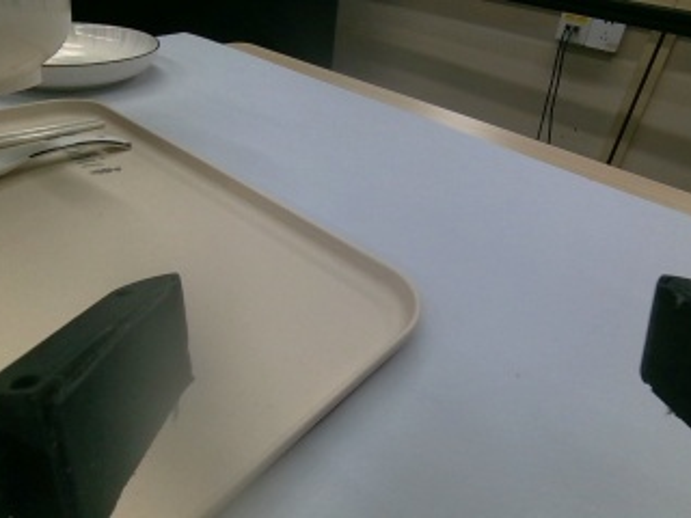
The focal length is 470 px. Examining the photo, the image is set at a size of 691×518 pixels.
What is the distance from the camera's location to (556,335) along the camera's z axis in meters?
0.235

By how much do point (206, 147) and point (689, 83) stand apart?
4.419 ft

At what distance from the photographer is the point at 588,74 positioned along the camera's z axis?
130.1 centimetres

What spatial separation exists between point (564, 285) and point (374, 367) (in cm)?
13.6

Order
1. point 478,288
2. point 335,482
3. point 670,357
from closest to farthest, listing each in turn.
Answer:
point 670,357
point 335,482
point 478,288

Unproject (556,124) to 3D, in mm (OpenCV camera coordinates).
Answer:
(655, -419, 1415)

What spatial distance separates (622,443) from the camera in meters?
0.186

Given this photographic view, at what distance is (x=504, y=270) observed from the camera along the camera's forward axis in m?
0.276

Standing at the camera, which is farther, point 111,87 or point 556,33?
point 556,33

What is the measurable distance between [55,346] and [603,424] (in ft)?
0.674

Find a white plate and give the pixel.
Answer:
[93, 48]

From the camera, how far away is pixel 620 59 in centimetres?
124.0

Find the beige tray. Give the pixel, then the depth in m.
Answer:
(273, 260), 0.267 m

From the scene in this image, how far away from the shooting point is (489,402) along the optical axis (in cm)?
20.0

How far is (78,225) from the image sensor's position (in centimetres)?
28.2

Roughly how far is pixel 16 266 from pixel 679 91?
1.495m

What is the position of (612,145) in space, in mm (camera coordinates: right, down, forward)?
(797, -339, 1349)

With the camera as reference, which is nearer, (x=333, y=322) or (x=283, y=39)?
(x=333, y=322)

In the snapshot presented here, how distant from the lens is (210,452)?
17.4 cm
